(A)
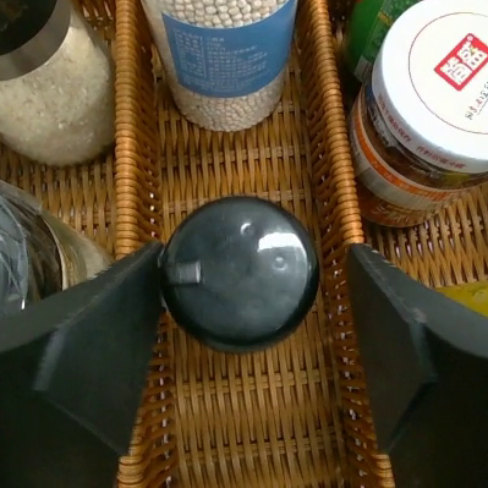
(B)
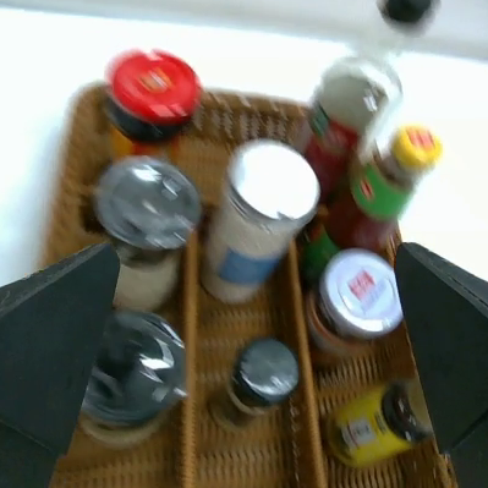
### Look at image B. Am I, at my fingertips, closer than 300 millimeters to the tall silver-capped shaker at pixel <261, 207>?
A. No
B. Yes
B.

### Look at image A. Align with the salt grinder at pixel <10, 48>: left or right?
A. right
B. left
B.

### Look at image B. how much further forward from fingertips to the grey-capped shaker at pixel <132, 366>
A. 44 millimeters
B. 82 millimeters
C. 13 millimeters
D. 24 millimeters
C.

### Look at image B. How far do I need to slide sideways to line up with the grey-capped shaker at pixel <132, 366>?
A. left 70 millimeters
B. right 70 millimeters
A.

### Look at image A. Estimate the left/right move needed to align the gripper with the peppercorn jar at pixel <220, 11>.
Left 11 millimeters.

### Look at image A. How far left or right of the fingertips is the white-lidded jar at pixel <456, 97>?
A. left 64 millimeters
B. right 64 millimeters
B.

